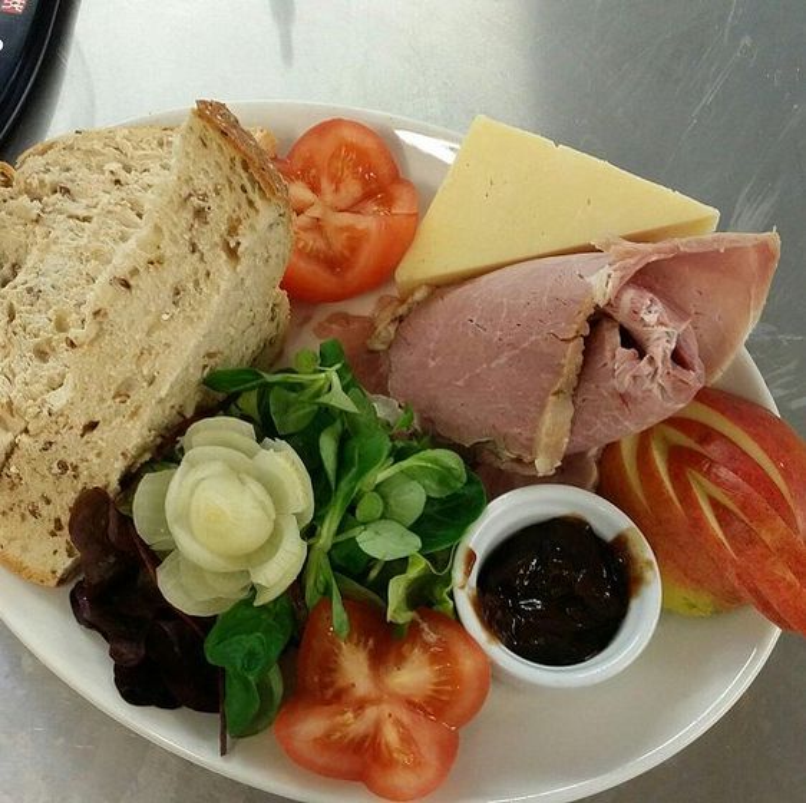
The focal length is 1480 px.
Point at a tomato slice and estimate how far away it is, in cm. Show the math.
Location: (383, 701)
Edge pixels: (274, 730), (489, 670)
Size in pixels = sqrt((489 - 274)^2 + (730 - 670)^2) = 223 px
True size ≈ 6.6 cm
Distance = focal length * true size / size in pixels = 1480 * 6.6 / 223 = 43.8 cm
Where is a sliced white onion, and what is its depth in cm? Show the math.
Location: (184, 505)
Edge pixels: (194, 449), (202, 568)
Size in pixels = sqrt((202 - 194)^2 + (568 - 449)^2) = 119 px
True size ≈ 3.4 cm
Distance = focal length * true size / size in pixels = 1480 * 3.4 / 119 = 42.3 cm
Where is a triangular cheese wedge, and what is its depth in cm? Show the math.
Location: (535, 208)
Edge pixels: (423, 220), (716, 211)
Size in pixels = sqrt((716 - 423)^2 + (220 - 211)^2) = 293 px
True size ≈ 9.6 cm
Distance = focal length * true size / size in pixels = 1480 * 9.6 / 293 = 48.5 cm
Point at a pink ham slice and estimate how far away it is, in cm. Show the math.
Location: (544, 329)
Edge pixels: (392, 395), (770, 280)
Size in pixels = sqrt((770 - 392)^2 + (395 - 280)^2) = 395 px
True size ≈ 12.6 cm
Distance = focal length * true size / size in pixels = 1480 * 12.6 / 395 = 47.2 cm
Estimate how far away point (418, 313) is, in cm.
49.9
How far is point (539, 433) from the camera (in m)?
0.474
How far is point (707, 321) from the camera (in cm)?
47.5
